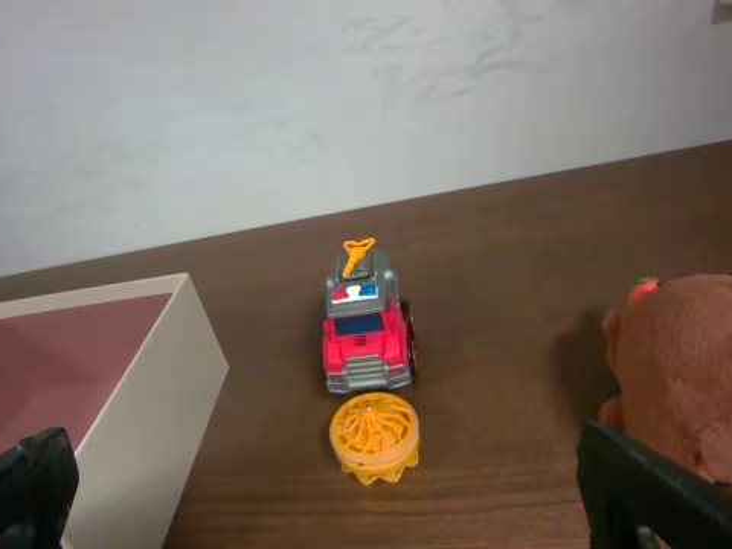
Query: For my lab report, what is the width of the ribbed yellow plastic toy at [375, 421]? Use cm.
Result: 4.9 cm.
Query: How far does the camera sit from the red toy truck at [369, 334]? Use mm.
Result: 325 mm.
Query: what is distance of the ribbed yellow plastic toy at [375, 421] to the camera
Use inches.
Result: 11.2 in.
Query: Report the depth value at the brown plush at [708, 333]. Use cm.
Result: 21.5 cm.
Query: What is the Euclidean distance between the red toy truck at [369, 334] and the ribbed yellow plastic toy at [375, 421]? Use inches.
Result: 2.4 in.
